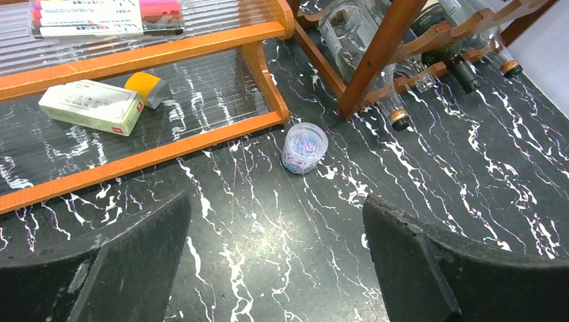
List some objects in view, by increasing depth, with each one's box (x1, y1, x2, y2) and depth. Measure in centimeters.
marker pen pack: [28, 0, 185, 42], 28.6 cm
wooden shelf rack: [0, 0, 295, 214], 34.6 cm
wooden wine rack: [289, 0, 558, 120], 35.3 cm
marker pen pack: [39, 80, 144, 136], 37.9 cm
clear plastic cup: [281, 123, 328, 174], 40.2 cm
yellow sharpener: [124, 72, 170, 109], 41.9 cm
clear glass bottle: [318, 0, 434, 131], 52.3 cm
dark green wine bottle: [411, 0, 480, 93], 53.4 cm
clear glass bottle: [439, 0, 523, 79], 55.0 cm

